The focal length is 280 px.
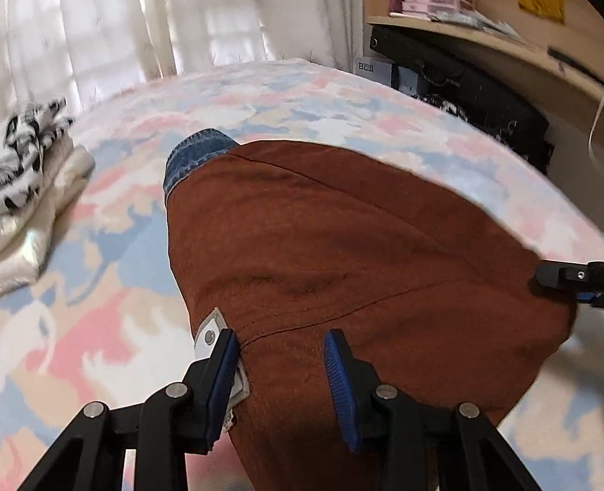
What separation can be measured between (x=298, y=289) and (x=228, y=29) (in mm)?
1320

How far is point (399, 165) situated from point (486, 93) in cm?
64.7

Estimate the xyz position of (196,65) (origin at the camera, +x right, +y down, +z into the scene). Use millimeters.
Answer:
(-449, -823, 1020)

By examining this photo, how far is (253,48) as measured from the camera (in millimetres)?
1076

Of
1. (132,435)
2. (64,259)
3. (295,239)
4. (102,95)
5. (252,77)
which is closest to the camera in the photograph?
(132,435)

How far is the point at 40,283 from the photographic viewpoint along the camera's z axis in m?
0.216

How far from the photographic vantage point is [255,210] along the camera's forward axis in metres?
0.181

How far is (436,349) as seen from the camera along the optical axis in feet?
0.422

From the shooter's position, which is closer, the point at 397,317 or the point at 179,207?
the point at 397,317

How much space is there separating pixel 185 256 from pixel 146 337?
0.073 metres

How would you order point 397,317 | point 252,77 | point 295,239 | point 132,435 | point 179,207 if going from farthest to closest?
point 252,77 → point 179,207 → point 295,239 → point 397,317 → point 132,435

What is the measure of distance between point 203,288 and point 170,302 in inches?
3.04

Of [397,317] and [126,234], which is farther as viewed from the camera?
[126,234]

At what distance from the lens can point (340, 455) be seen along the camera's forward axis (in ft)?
0.268

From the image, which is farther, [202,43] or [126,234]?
[202,43]

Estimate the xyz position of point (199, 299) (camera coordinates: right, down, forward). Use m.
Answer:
(-0.057, 0.030, 0.149)

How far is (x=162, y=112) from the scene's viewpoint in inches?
22.11

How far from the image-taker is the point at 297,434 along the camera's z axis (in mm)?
88

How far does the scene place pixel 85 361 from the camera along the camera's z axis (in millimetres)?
160

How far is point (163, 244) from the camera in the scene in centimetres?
25.6

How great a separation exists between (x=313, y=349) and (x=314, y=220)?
0.082 m

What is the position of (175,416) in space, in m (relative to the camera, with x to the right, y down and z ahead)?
(-0.033, 0.045, 0.060)

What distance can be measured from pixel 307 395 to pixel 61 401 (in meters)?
0.194
